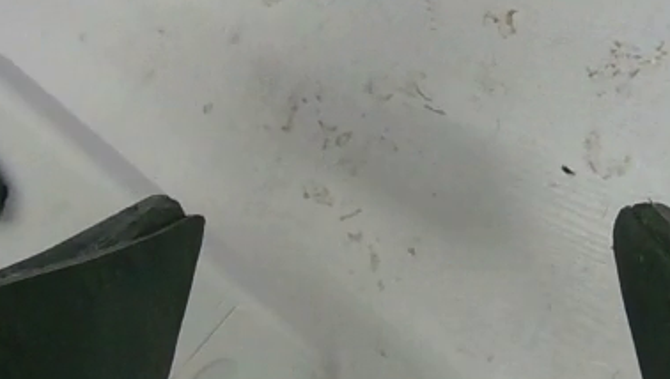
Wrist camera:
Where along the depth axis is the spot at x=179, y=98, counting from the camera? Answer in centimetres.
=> 48.9 centimetres
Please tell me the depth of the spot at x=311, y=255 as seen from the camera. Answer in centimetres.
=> 41.1 centimetres
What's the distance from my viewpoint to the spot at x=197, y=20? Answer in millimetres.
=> 501 millimetres
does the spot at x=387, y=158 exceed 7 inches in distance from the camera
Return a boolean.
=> true
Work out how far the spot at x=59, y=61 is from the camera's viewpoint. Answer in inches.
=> 21.9 inches
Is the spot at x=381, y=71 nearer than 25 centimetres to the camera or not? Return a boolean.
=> false
